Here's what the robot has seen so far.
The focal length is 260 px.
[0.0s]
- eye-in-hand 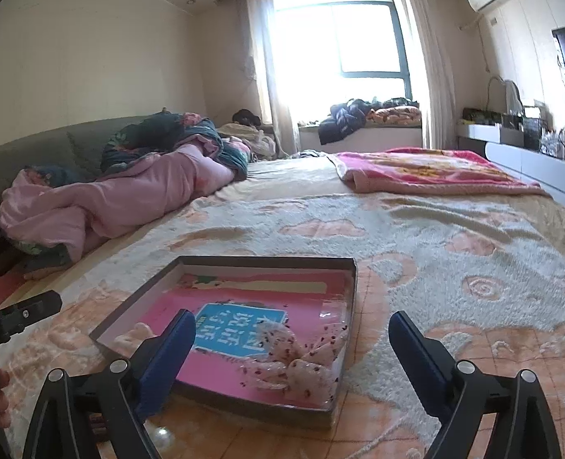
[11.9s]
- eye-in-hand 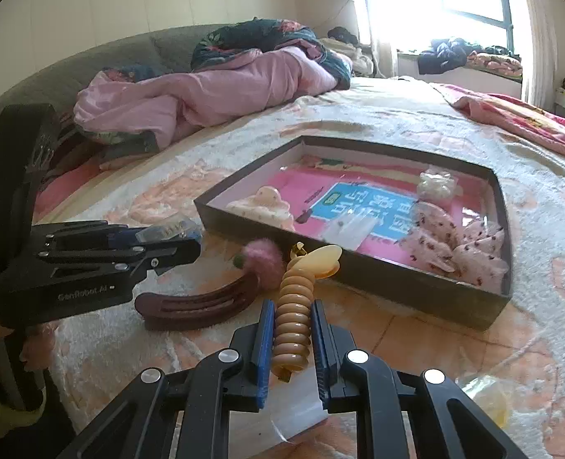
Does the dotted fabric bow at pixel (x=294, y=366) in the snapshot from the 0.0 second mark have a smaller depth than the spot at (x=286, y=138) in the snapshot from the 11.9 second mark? Yep
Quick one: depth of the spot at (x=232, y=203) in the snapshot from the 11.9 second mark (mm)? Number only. 266
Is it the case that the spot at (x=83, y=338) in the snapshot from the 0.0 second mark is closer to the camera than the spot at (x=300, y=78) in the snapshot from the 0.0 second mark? Yep
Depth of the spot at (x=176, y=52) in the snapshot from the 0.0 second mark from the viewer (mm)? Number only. 2111
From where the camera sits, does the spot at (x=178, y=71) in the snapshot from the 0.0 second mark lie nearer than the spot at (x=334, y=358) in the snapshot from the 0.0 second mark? Nope
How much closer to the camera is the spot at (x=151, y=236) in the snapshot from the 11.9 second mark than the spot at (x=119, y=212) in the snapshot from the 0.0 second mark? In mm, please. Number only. 537
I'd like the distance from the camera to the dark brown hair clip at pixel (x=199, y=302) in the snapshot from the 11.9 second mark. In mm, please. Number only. 186
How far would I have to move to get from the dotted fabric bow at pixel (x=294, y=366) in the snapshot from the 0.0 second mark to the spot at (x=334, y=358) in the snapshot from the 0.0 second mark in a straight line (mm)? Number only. 35
